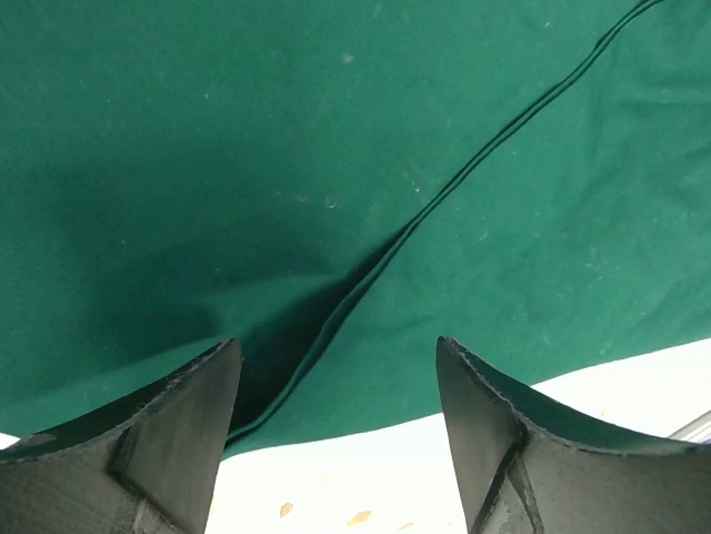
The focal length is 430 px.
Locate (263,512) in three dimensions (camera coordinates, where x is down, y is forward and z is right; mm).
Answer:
(126, 224, -52)

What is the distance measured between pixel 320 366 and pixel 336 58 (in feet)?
0.362

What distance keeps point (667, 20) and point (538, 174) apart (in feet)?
0.291

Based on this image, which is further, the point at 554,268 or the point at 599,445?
the point at 554,268

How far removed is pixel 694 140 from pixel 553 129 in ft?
0.345

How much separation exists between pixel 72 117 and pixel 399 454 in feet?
0.771

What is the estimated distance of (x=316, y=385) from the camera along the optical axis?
0.567 ft

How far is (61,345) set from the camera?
133 millimetres

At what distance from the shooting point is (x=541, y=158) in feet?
0.638

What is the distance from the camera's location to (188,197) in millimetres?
130

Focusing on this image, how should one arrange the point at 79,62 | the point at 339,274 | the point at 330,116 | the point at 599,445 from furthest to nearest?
the point at 339,274 → the point at 330,116 → the point at 79,62 → the point at 599,445

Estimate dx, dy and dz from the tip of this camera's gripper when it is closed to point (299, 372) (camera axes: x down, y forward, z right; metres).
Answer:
(0.014, 0.014, -0.016)

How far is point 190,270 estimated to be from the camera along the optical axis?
0.142 m

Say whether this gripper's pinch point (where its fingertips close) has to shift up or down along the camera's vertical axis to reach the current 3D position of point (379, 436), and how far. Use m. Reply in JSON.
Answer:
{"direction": "down", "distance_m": 0.068}

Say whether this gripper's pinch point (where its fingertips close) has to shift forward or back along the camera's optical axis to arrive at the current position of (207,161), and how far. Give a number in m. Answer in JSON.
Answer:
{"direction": "back", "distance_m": 0.020}

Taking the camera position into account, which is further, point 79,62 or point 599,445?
point 79,62

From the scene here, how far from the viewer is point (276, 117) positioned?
13.1 cm

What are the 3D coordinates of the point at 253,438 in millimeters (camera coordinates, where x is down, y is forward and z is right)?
(63, 163, -41)

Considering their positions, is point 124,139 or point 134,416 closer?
point 134,416

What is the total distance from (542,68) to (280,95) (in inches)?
4.32

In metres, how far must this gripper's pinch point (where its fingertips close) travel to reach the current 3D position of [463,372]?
0.050

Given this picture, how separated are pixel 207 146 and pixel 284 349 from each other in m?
0.086

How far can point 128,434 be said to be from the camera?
0.075 m

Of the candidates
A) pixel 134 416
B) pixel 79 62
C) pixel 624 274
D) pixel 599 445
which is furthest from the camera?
pixel 624 274

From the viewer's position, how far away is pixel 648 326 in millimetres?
266

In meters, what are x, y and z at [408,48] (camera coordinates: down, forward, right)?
(-0.073, 0.141, 0.015)

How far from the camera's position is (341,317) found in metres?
0.168
